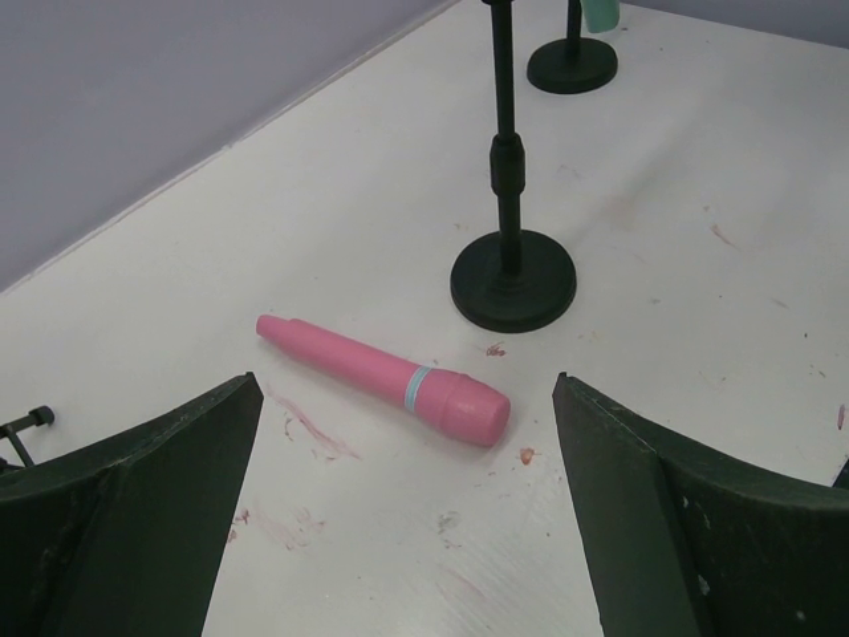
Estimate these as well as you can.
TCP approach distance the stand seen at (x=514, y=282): 0.232 metres.
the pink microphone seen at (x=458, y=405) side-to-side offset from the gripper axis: 0.027 metres right.
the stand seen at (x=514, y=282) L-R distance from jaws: 0.080 metres right.
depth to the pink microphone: 0.359 metres.
